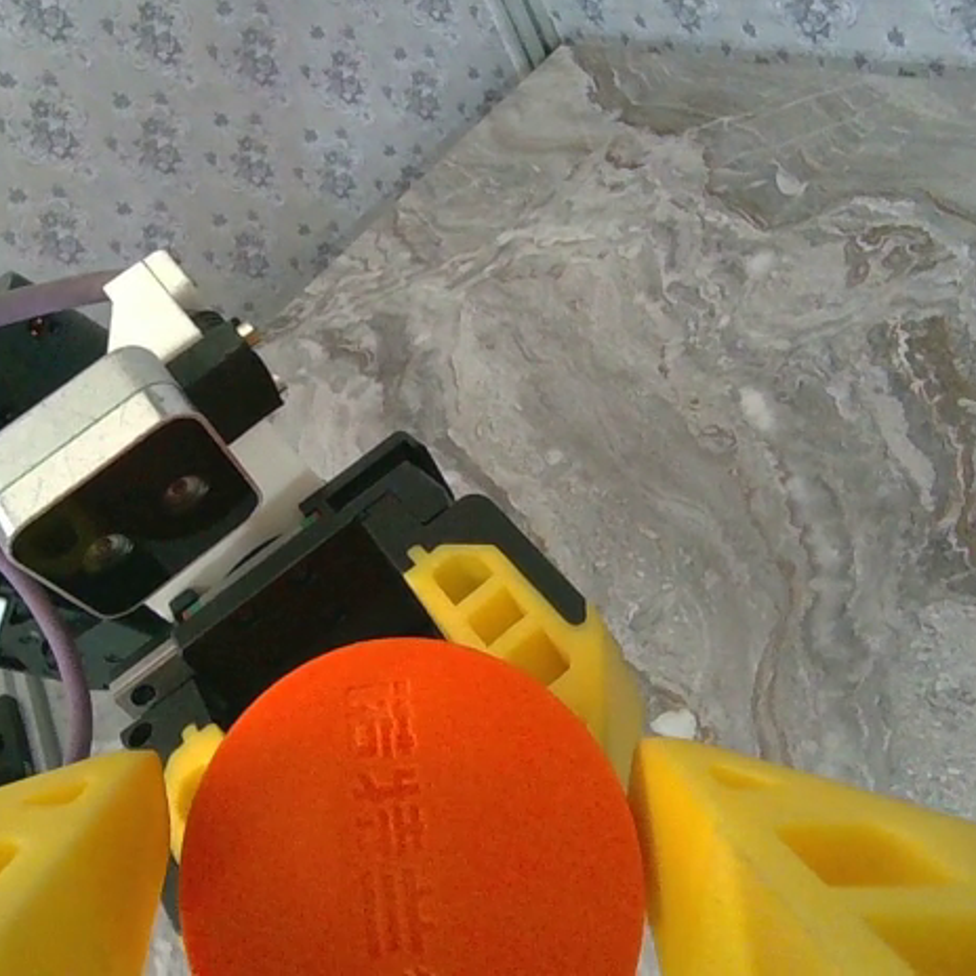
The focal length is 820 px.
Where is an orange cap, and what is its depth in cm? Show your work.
Location: (413, 827)
Opposite edges: (192, 806), (627, 806)
Span in the image = 627 - 192 = 435 px
Real span ~ 4.6 cm
Distance = focal length * real span / span in the image = 820 * 4.6 / 435 = 8.7 cm
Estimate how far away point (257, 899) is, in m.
0.083
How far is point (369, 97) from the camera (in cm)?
77.8
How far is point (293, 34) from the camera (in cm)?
71.9
